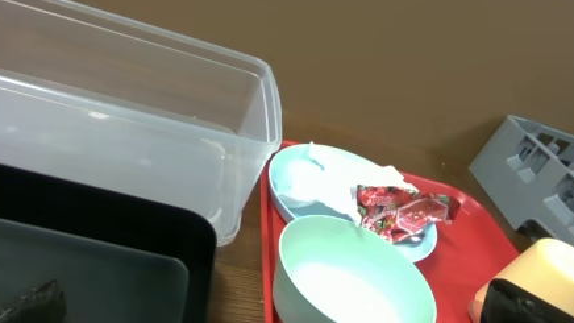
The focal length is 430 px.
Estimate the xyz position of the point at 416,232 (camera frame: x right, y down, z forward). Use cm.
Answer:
(12.8, 7.0, 42.7)

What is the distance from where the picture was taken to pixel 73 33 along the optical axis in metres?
0.41

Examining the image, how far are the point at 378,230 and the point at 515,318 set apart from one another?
33.0 centimetres

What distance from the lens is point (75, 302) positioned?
10.38 inches

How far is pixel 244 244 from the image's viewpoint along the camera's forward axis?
363 mm

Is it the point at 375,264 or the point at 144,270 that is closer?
the point at 144,270

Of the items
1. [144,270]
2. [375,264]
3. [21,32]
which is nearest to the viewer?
[144,270]

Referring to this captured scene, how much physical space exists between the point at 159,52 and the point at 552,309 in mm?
416

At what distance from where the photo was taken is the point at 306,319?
0.871 feet

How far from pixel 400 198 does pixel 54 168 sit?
30.8cm

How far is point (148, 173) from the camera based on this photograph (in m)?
0.30

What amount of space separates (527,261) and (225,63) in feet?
1.09

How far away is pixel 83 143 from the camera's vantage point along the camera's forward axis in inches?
11.02

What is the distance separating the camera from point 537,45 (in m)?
0.59

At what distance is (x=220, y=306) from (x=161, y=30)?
27.5cm

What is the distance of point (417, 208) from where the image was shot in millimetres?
435

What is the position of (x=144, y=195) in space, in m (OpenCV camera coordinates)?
(-0.104, 0.025, 0.308)

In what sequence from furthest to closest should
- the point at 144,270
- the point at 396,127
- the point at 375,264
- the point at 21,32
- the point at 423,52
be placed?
the point at 396,127 > the point at 423,52 > the point at 21,32 > the point at 375,264 > the point at 144,270

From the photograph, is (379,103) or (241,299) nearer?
(241,299)

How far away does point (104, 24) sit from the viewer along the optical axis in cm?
41.0

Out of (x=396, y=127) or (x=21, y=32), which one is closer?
(x=21, y=32)

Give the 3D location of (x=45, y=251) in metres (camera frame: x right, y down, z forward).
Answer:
(-0.163, 0.061, 0.286)

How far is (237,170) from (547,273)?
0.855ft
